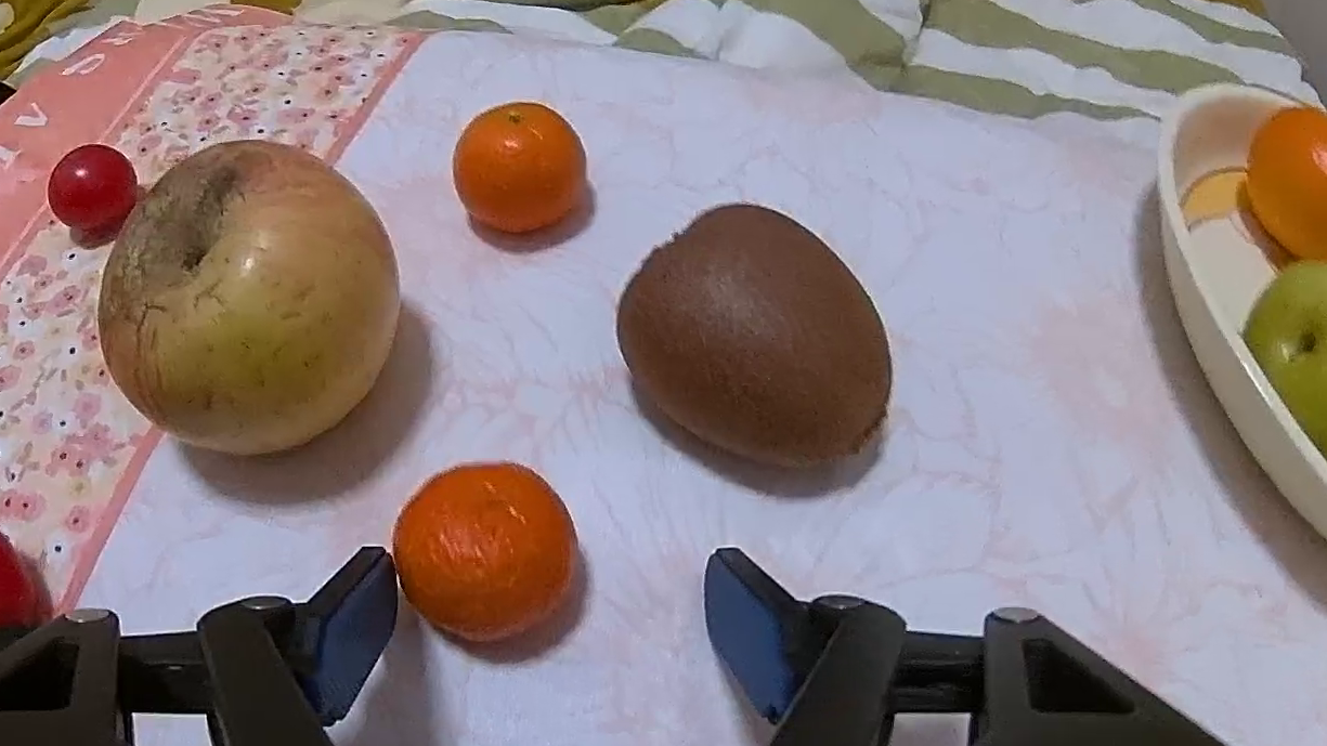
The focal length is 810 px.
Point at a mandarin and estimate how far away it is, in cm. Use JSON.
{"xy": [519, 168], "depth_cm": 21.0}
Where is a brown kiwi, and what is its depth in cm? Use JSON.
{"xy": [753, 339], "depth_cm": 16.0}
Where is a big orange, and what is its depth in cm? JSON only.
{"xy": [482, 545], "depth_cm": 14.6}
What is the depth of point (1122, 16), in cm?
58.2
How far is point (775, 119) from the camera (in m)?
0.246
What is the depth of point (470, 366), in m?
0.203
